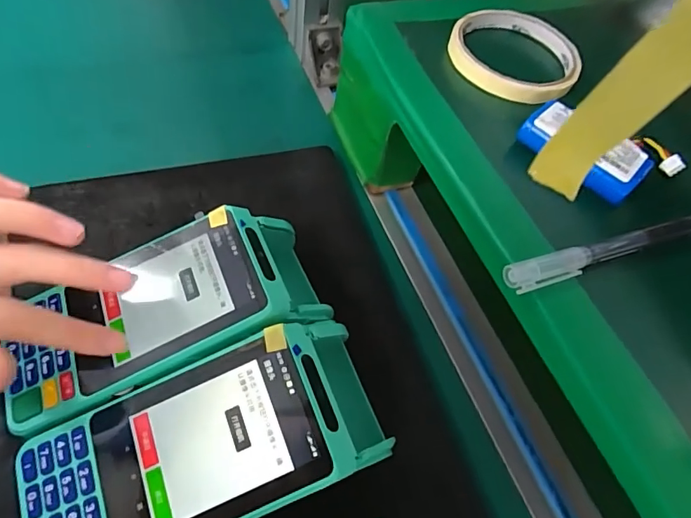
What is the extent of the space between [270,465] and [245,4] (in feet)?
1.517

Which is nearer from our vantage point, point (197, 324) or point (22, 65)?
point (197, 324)

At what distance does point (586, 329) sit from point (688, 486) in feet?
0.224

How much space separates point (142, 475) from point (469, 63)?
0.979 ft

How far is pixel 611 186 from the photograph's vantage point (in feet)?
0.823

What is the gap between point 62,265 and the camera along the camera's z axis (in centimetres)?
21.1

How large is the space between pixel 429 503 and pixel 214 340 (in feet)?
0.501

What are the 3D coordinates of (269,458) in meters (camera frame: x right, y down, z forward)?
(-0.034, 0.089, 0.211)

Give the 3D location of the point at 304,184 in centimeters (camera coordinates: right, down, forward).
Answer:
(-3.2, -5.7, 35.8)

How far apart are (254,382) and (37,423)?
108mm

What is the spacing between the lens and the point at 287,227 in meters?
0.300

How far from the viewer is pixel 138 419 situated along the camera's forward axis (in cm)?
22.3

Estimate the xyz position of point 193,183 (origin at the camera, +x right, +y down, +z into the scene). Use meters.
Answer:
(-0.114, -0.057, 0.346)

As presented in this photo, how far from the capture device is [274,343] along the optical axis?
22.7 cm

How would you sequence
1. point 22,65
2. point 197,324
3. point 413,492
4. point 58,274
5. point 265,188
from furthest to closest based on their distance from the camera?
point 22,65, point 265,188, point 413,492, point 197,324, point 58,274

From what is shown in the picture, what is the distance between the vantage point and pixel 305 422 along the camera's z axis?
0.215m

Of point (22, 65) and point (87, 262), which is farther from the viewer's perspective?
point (22, 65)

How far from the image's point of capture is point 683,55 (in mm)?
68

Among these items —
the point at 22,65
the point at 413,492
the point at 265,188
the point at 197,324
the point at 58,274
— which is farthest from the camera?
the point at 22,65

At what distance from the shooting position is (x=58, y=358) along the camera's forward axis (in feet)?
0.781

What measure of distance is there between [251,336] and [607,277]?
179 millimetres

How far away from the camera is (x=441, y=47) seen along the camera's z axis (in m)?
0.332

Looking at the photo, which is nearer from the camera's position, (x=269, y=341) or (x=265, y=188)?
(x=269, y=341)
